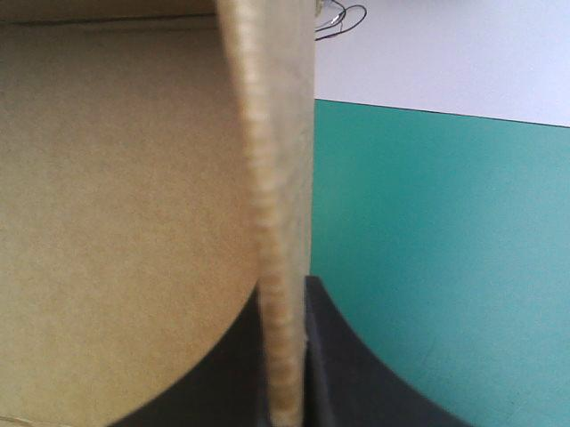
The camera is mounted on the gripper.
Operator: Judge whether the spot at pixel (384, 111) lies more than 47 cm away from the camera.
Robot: Yes.
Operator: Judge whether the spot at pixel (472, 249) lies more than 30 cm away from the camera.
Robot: Yes.
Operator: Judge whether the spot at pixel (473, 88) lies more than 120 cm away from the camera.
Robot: No.
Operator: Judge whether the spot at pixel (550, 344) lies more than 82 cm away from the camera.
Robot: No.
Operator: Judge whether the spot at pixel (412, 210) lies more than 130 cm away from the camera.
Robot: No.
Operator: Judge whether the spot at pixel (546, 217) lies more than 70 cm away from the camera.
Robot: No.
